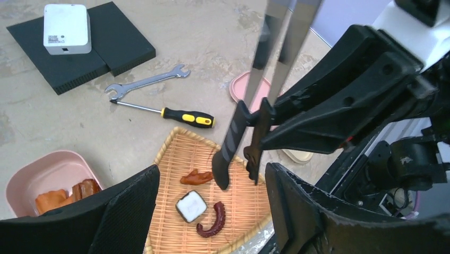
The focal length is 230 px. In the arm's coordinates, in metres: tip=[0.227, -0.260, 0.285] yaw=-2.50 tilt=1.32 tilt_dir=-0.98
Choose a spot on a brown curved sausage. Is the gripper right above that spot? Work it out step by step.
Brown curved sausage: at (211, 232)
Where the gripper would land: (189, 211)
Gap right in the picture: about 0.036 m
Gap up in the picture: about -0.030 m
Picture right, in the arm's axes = (cos(yaw), sin(yaw)) = (cos(-2.50), sin(-2.50)) = (-0.801, -0.598)
Picture up, in the arm's axes = (-sin(yaw), cos(yaw)) = (0.598, -0.801)
Move = gap right * picture right + gap up * picture up = 0.036 * (-0.801, -0.598) + (-0.030) * (0.598, -0.801) = (-0.047, 0.003) m
Goal = tip + move = (0.227, -0.260) + (-0.047, 0.003) = (0.180, -0.257) m
Distance to move = sqrt((-0.047)^2 + 0.003^2) = 0.047 m
Lined up (within 0.02 m)? 0.047 >= 0.02, so no
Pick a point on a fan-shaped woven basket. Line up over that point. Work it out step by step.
Fan-shaped woven basket: at (186, 152)
Where the gripper would land: (189, 211)
Gap right in the picture: about -0.013 m
Gap up in the picture: about 0.101 m
Picture right, in the arm's axes = (cos(yaw), sin(yaw)) = (cos(-2.50), sin(-2.50)) = (-0.801, -0.598)
Picture up, in the arm's axes = (-sin(yaw), cos(yaw)) = (0.598, -0.801)
Move = gap right * picture right + gap up * picture up = -0.013 * (-0.801, -0.598) + 0.101 * (0.598, -0.801) = (0.071, -0.073) m
Goal = tip + move = (0.227, -0.260) + (0.071, -0.073) = (0.298, -0.333) m
Distance to move = sqrt(0.071^2 + (-0.073)^2) = 0.102 m
Lined up to begin with (within 0.02 m)? 0.102 >= 0.02, so no
